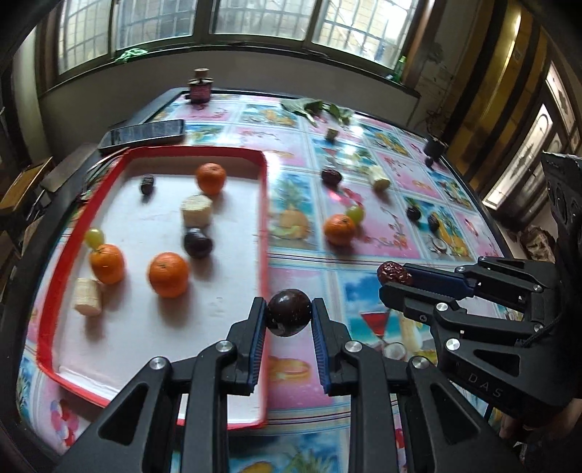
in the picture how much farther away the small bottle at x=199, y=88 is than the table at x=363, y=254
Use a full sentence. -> The small bottle at x=199, y=88 sits deeper in the scene than the table at x=363, y=254, by 6.5in.
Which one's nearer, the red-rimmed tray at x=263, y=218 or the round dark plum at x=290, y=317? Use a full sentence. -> Of the red-rimmed tray at x=263, y=218 and the round dark plum at x=290, y=317, the shallower in depth is the round dark plum.
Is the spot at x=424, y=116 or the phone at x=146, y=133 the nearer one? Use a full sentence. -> The spot at x=424, y=116 and the phone at x=146, y=133 differ in depth, and the closer of them is the phone at x=146, y=133.
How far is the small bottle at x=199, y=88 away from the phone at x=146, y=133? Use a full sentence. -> The small bottle at x=199, y=88 and the phone at x=146, y=133 are 8.3in apart.
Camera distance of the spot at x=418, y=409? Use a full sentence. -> The distance between the camera and the spot at x=418, y=409 comes out to 1.8in.
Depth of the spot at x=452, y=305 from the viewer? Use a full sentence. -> The camera is separated from the spot at x=452, y=305 by 3.9in.
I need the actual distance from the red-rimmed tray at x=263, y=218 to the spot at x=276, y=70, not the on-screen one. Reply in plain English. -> Straight-line distance, the red-rimmed tray at x=263, y=218 to the spot at x=276, y=70: 45.9in.
